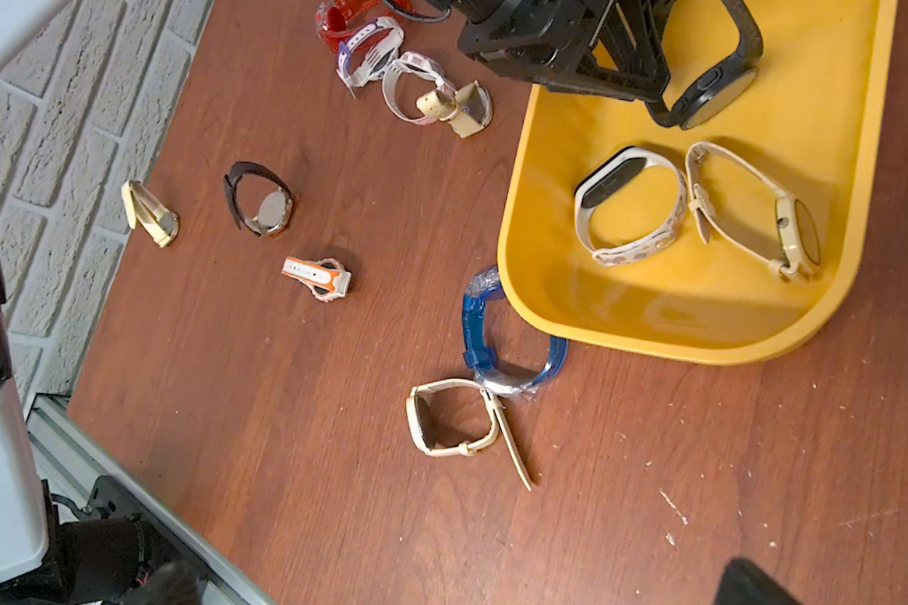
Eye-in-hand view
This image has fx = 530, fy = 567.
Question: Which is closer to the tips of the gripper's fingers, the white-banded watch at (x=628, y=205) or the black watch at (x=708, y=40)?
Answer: white-banded watch

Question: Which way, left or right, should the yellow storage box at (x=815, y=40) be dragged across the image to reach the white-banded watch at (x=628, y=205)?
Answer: left

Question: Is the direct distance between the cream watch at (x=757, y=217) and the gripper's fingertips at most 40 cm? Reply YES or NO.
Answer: YES

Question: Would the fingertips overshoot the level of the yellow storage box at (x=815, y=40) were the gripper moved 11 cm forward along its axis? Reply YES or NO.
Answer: NO

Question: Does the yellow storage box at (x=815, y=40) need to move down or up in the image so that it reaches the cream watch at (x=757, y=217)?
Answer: down

